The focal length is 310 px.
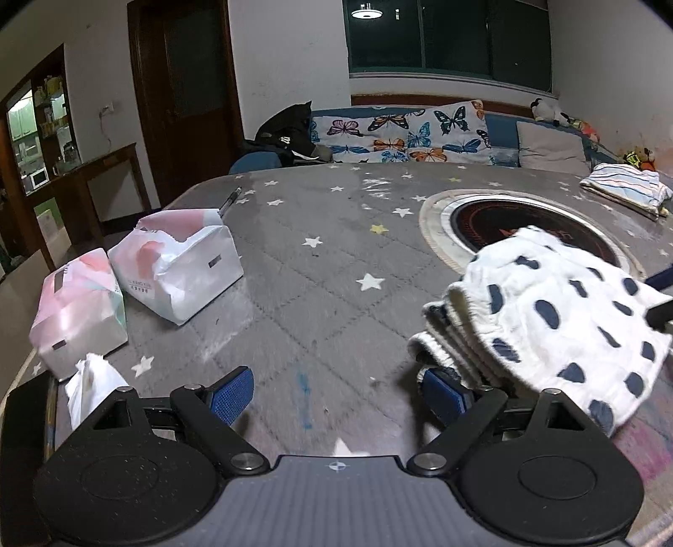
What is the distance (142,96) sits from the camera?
1.68m

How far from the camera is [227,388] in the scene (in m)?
0.11

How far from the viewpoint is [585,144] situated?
1.61 metres

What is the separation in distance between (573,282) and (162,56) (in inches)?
111.63

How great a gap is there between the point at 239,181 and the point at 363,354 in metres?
0.52

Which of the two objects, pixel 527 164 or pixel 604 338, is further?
pixel 527 164

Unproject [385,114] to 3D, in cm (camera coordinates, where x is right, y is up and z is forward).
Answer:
(29.0, 112.6, 169.6)

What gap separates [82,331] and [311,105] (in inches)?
83.47

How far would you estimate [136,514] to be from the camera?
1.48 inches

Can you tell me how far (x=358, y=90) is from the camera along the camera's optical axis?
7.063ft

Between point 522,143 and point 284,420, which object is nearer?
point 284,420

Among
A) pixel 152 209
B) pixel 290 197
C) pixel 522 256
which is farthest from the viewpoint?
pixel 152 209

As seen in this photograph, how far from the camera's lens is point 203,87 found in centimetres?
181.3

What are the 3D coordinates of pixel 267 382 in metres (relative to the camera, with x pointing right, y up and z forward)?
(-0.044, -0.053, 0.188)

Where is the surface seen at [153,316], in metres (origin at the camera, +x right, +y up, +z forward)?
(-0.168, -0.018, 0.250)

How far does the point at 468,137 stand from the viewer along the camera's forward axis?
1683 millimetres

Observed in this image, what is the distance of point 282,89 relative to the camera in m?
1.77

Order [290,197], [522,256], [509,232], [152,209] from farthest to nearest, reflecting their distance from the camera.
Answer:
[152,209] > [290,197] > [509,232] > [522,256]

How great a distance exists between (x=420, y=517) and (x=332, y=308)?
0.660 feet

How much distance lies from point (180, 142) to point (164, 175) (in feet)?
1.01

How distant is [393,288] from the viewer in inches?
10.12

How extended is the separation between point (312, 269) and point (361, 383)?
13.6 centimetres
